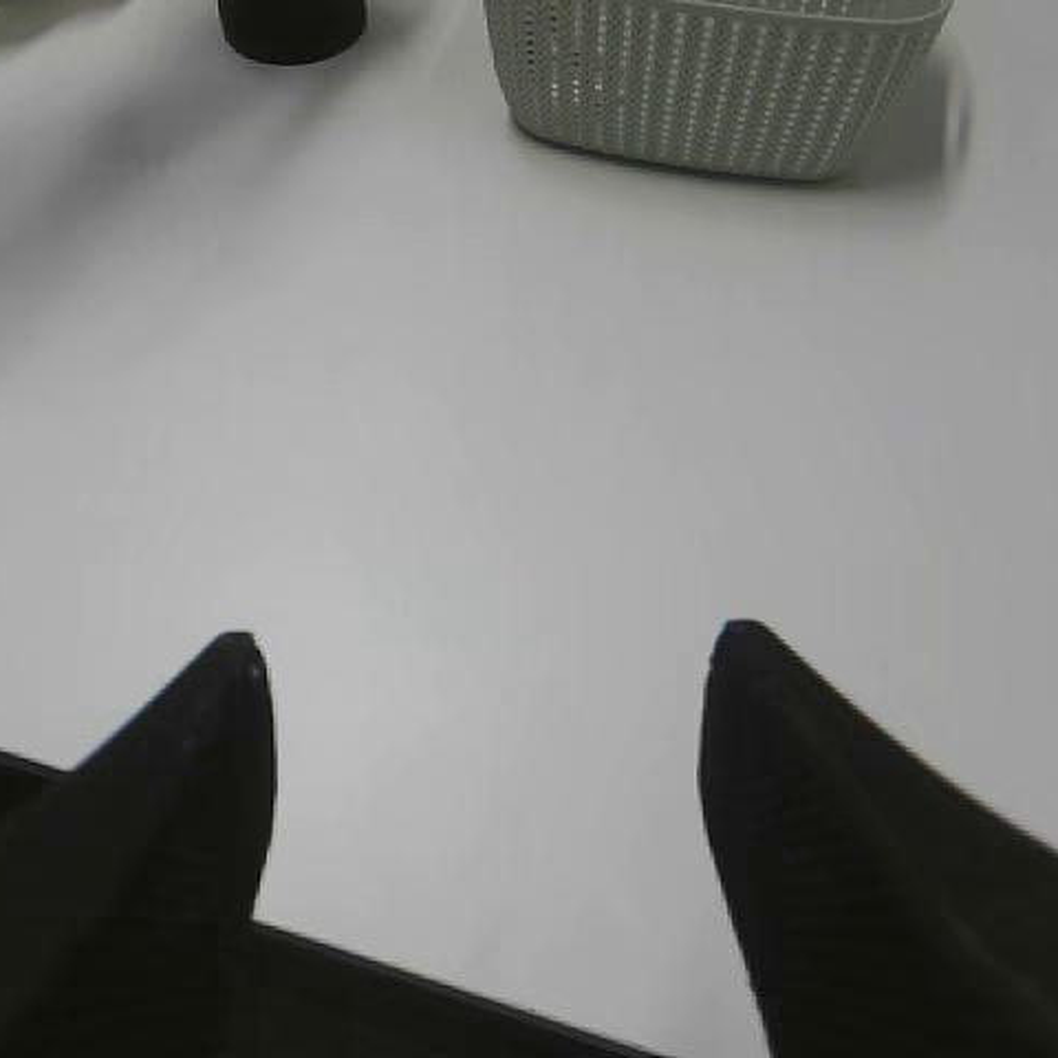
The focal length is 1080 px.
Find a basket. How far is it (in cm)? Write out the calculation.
Location: (713, 78)
Endpoints: (501, 90), (904, 90)
Span in pixels = 904 − 501 = 403 px
Real span ≈ 17.9 cm
Distance from the camera = focal length × real span ÷ span in pixels = 1080 × 17.9 ÷ 403 = 48.0 cm
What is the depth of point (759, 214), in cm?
50.0
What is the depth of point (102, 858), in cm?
7.6
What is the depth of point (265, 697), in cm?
11.5
